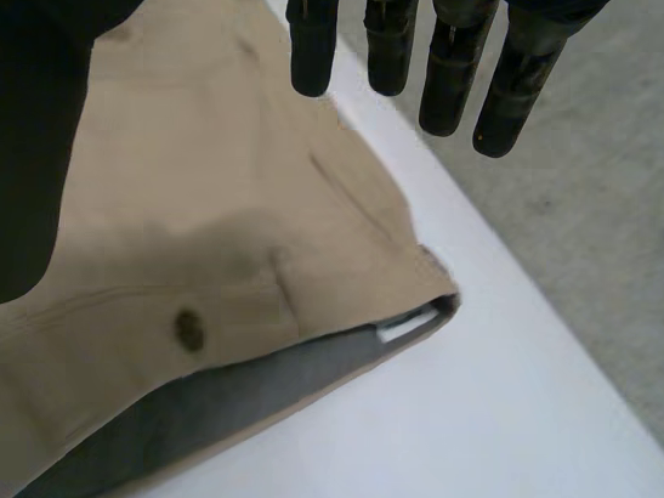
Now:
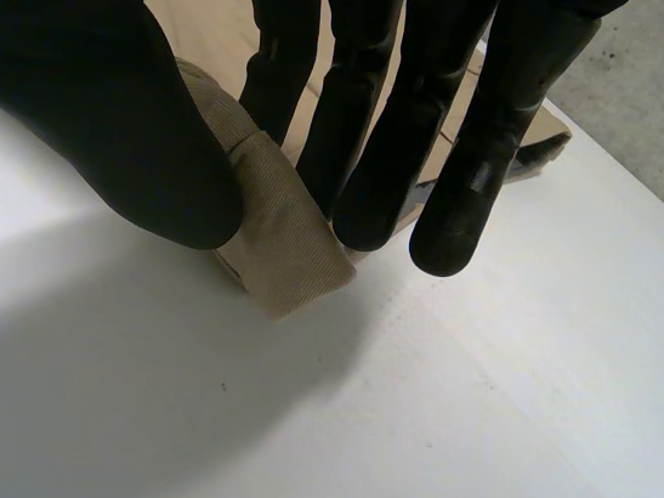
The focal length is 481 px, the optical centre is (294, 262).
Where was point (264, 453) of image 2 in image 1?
out of view
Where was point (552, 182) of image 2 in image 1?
[465, 319]
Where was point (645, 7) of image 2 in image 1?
[575, 171]
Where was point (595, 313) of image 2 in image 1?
[464, 457]
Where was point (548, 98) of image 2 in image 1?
[491, 228]
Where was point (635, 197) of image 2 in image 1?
[549, 334]
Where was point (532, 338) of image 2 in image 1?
[392, 479]
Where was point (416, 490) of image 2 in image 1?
out of view
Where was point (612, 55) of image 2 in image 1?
[547, 203]
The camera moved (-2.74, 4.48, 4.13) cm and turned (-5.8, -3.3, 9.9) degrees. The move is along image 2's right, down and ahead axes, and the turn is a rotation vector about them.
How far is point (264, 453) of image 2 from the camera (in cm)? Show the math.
Match in image 1: out of view, so can't triangulate
Estimated depth ≈ 13.0 cm
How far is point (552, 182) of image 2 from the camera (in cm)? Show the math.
Match in image 1: (465, 319)
Lens distortion: small
With the camera's turn undone = (465, 319) rotated by (5.8, 3.3, -9.9) degrees = (499, 238)
Parallax in y = 238 - 182 = 56 px
Pixels from centre = 238 - 262 = -24 px
Depth = (focal length × move down - pixels from centre × move ahead) / parallax = (481 × 4.48 - (-24) × 4.13) / 56 = (2154.88 - (-99.12)) / 56 = 2254 / 56 = 40.2 cm
